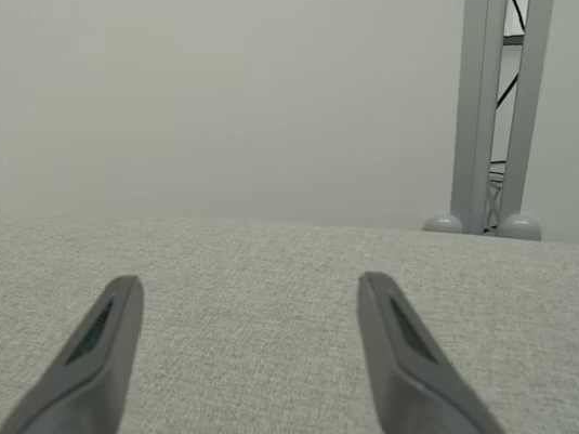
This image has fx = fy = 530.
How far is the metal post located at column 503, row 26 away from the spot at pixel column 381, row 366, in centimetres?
~46.9 cm
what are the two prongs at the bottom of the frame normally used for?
gripping and picking up objects
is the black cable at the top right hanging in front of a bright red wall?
No, the wall panels there are pale grey-white, not red.
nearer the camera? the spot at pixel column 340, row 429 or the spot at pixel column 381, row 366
the spot at pixel column 381, row 366
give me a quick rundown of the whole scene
Two blurry grey gripper fingers reach in from the bottom over a speckled grey, fabric-like surface with nothing lying between them. Behind it is a plain pale wall or panel, with two upright grey posts on the right. Dark cables and some framework show through the gap between the posts.
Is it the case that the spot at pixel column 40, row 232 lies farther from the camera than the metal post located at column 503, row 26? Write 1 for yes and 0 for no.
0
